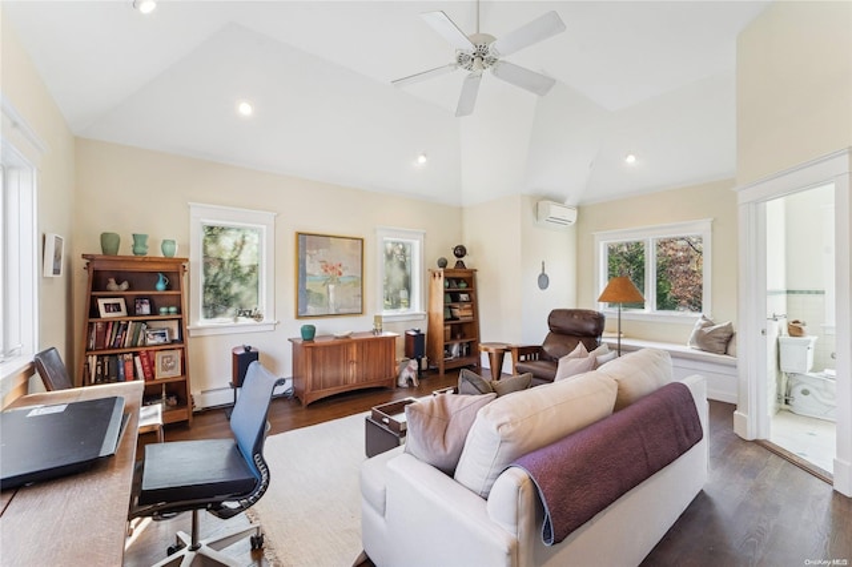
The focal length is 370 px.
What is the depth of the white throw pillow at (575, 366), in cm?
255.3
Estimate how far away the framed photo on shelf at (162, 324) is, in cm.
368.9
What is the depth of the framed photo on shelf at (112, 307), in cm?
340.0
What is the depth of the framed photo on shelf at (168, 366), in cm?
354.9
